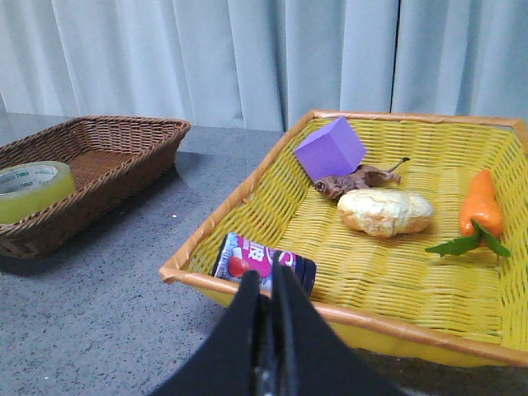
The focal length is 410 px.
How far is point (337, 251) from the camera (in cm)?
41.8
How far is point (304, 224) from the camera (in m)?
0.467
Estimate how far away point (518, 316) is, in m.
0.306
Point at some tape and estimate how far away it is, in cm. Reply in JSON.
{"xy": [31, 186], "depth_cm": 50.9}
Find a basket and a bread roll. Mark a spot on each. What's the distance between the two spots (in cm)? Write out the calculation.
Basket: pixel (393, 299), depth: about 35.3 cm
Bread roll: pixel (382, 212), depth: about 40.0 cm
Offset in the image plane: about 7.2 cm
Depth offset = 40.0 - 35.3 = 4.7 cm
Distance = sqrt(offset in the image plane^2 + depth offset^2) = sqrt(7.2^2 + 4.7^2) = 8.6 cm
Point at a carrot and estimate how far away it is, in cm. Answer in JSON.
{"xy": [481, 206], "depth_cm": 40.5}
